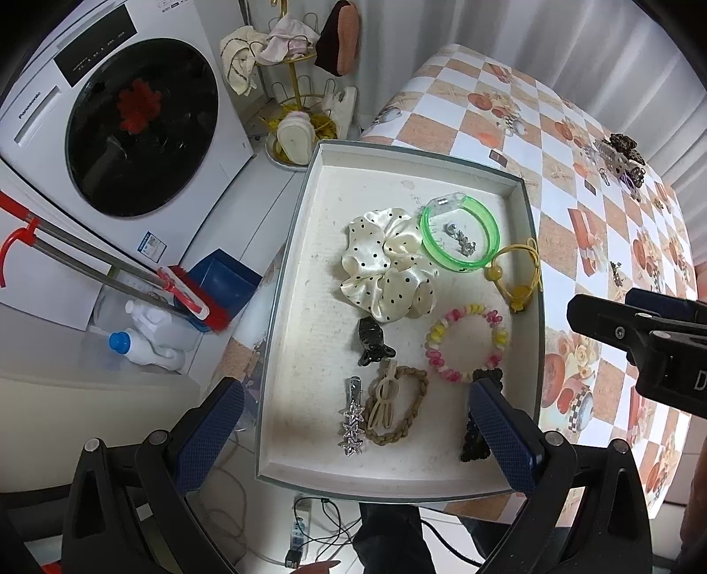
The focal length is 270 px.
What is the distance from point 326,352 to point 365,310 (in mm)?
45

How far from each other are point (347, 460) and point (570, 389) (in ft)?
0.747

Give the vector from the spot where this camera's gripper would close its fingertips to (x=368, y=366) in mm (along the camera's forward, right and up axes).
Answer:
(76, 10, -15)

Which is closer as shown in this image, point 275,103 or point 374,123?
point 374,123

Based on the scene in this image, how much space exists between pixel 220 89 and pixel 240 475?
119.6 cm

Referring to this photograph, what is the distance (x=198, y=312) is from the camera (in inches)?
23.95

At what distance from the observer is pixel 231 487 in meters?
0.657

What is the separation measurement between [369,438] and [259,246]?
800 millimetres

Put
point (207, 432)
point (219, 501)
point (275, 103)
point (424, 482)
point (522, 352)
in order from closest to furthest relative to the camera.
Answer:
point (207, 432)
point (424, 482)
point (522, 352)
point (219, 501)
point (275, 103)

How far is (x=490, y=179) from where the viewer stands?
0.768 ft

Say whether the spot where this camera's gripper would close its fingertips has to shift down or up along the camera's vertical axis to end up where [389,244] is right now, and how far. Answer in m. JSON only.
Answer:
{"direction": "up", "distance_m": 0.079}

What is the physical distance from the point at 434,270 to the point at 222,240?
2.844ft

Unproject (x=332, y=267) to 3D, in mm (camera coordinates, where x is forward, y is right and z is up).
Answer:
(227, -20, 29)

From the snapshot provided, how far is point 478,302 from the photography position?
22.0 cm

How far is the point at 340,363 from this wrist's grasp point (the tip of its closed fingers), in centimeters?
7.9

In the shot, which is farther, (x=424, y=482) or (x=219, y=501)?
(x=219, y=501)

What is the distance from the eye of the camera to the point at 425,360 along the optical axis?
0.207 metres

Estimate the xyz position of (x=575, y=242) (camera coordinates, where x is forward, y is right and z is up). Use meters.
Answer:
(0.245, 0.265, 0.072)

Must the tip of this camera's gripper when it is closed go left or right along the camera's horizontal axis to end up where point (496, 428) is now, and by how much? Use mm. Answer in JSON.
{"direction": "right", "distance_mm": 47}

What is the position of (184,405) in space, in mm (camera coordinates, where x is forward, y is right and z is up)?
(663, -519, -313)

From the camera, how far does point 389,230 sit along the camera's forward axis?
8.34 inches

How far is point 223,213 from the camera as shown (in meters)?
0.879

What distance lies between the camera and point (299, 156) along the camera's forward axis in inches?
32.92

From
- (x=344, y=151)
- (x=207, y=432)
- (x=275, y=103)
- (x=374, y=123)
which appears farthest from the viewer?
(x=275, y=103)

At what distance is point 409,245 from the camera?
8.15 inches

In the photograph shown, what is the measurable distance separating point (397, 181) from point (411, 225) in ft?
0.246

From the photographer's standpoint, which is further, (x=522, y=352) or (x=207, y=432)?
(x=522, y=352)
